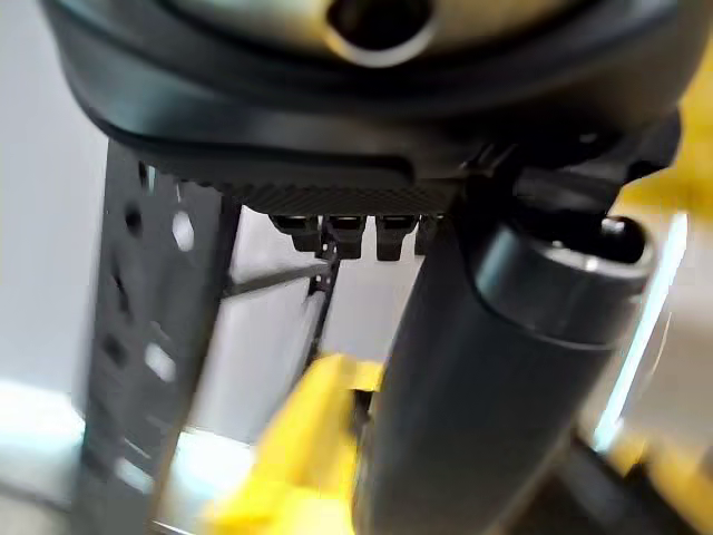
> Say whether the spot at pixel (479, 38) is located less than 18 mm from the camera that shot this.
no
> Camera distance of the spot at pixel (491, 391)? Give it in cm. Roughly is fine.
approximately 6 cm
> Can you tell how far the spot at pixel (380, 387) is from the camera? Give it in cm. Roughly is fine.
approximately 9 cm
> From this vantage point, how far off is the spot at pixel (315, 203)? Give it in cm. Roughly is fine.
approximately 8 cm
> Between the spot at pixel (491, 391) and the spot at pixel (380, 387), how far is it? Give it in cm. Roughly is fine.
approximately 3 cm
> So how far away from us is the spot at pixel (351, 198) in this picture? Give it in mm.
approximately 73 mm
